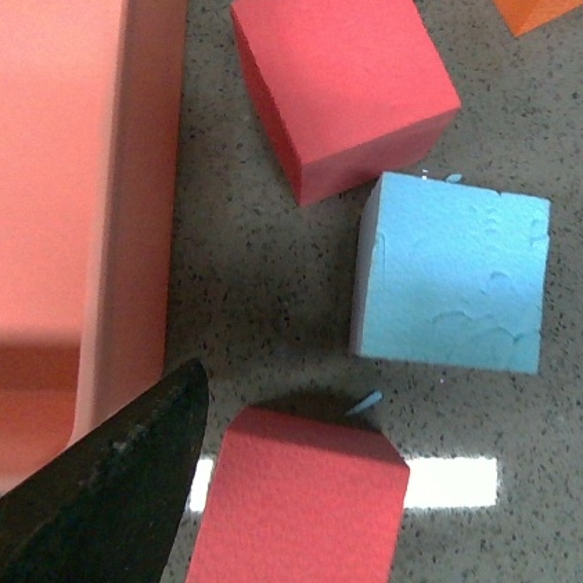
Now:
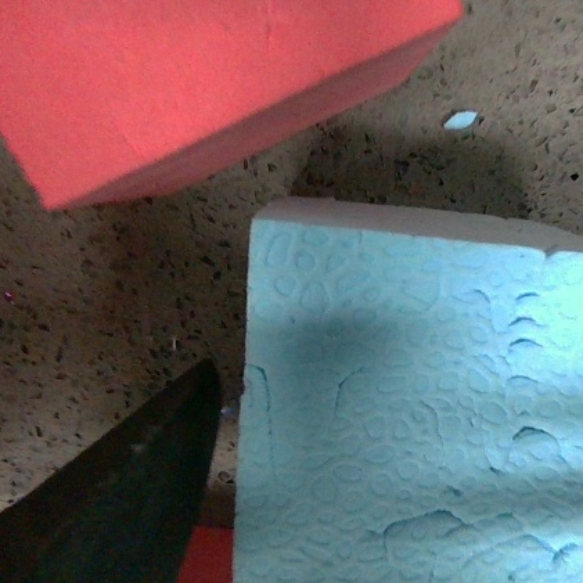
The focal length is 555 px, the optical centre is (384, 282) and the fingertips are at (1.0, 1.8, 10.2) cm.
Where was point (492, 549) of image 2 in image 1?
[483, 333]
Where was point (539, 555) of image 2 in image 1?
[506, 338]
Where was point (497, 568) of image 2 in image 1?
[487, 343]
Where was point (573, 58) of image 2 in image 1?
[510, 152]
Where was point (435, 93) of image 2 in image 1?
[440, 165]
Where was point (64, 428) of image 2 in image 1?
[220, 343]
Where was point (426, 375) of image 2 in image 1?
[451, 242]
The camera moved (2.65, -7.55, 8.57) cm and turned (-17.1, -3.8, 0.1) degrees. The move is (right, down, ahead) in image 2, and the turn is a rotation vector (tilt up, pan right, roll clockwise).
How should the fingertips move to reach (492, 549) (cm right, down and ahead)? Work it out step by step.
Same point in image 1: (483, 333)
Lens distortion: small
Corrected for the turn = (483, 333) rotated by (17.1, 3.8, -0.1) degrees = (524, 165)
Disparity in y = 165 - 549 = -384 px
Pixels from centre = 165 - 282 = -117 px
Depth = (focal length × move down - pixels from centre × move ahead) / disparity = (555 × (-7.55) - (-117) × 8.57) / (-384) = (-4190.25 - (-1002.69)) / (-384) = -3187.56 / (-384) = 8.3 cm
Right of the camera = (x - centre x) × depth / focal length = (492 - 384) × 8.3 / 555 = 1.6 cm
Down from the camera = (y - centre y) × depth / focal length = (549 - 282) × 8.3 / 555 = 4.0 cm
From the fingertips = (right, down, depth) - fingertips = (1.6, 4.0, 8.3) - (1.0, 1.8, 10.2) = (0.6, 2.2, -1.9) cm
Between the fingers? maybe
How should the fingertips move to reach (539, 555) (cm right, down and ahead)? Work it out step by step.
Same point in image 1: (506, 338)
Lens distortion: small
Corrected for the turn = (506, 338) rotated by (17.1, 3.8, -0.1) degrees = (548, 170)
Disparity in y = 170 - 555 = -385 px
Pixels from centre = 170 - 282 = -112 px
Depth = (focal length × move down - pixels from centre × move ahead) / disparity = (555 × (-7.55) - (-112) × 8.57) / (-385) = (-4190.25 - (-959.84)) / (-385) = -3230.41 / (-385) = 8.4 cm
Right of the camera = (x - centre x) × depth / focal length = (539 - 384) × 8.4 / 555 = 2.3 cm
Down from the camera = (y - centre y) × depth / focal length = (555 - 282) × 8.4 / 555 = 4.1 cm
From the fingertips = (right, down, depth) - fingertips = (2.3, 4.1, 8.4) - (1.0, 1.8, 10.2) = (1.3, 2.3, -1.8) cm
Between the fingers? maybe
